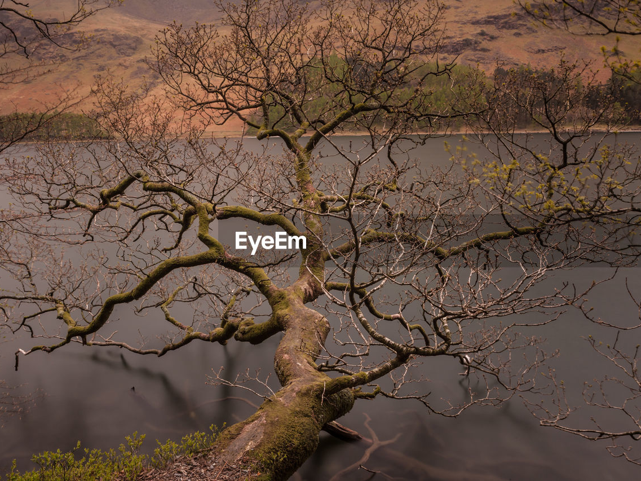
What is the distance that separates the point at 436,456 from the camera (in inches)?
478

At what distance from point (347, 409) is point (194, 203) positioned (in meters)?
6.25

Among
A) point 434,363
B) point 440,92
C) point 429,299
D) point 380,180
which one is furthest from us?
point 440,92

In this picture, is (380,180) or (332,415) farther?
(380,180)

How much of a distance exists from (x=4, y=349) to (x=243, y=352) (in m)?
10.7

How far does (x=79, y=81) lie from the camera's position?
26.9 feet

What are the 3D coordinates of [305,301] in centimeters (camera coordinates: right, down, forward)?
(-36, 151, 1130)

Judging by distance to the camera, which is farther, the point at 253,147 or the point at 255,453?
the point at 253,147

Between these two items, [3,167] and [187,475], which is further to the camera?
[3,167]

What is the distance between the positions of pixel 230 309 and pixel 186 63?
24.0 feet

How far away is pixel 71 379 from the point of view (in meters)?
17.0

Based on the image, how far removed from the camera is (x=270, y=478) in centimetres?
615

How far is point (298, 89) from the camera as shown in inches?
555

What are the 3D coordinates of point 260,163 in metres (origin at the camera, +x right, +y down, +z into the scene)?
(-1.71, -2.18, 13.03)

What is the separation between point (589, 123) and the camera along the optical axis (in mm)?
8877

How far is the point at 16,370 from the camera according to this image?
17733 mm

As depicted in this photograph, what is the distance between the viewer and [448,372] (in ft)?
53.5

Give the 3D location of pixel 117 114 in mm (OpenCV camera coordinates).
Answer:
(-5307, -3305, 12046)

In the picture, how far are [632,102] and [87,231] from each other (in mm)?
54211

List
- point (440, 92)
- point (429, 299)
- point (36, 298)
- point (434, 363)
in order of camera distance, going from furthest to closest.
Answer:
point (440, 92)
point (434, 363)
point (36, 298)
point (429, 299)

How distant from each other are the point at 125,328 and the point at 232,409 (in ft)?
30.7

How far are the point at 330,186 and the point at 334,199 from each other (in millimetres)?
4851

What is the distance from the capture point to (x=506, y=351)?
16.4m
